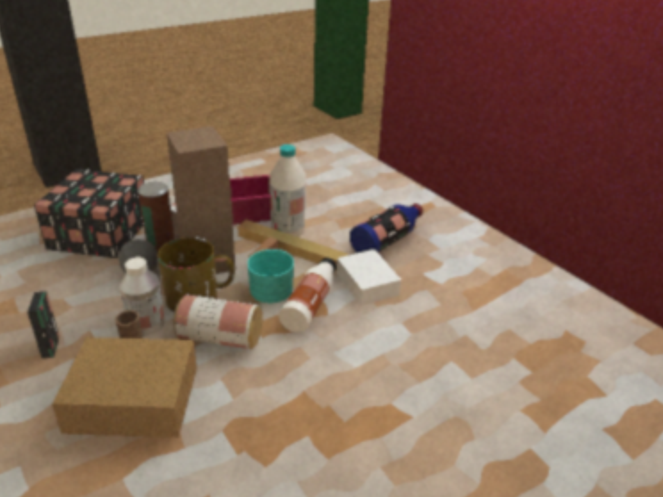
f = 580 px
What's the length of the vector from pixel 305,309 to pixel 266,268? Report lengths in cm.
15.5

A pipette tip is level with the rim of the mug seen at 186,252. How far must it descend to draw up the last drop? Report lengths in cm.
8.7

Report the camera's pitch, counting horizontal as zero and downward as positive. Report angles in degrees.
34

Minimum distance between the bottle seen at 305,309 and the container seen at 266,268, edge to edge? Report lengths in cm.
1.4

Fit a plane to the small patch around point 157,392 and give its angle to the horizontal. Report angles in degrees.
0

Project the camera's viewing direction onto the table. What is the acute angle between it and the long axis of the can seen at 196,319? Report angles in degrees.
82

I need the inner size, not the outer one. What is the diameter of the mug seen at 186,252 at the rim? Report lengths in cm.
8.5

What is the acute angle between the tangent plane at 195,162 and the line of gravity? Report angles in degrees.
0

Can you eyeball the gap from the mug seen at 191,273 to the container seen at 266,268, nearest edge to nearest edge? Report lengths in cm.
2.1

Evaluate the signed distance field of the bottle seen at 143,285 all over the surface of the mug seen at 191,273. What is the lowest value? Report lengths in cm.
1.6

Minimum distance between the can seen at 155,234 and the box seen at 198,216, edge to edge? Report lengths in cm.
1.8

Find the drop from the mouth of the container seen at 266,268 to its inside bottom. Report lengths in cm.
5.6

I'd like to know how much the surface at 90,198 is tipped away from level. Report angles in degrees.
0

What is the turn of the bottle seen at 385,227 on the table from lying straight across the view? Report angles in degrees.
46

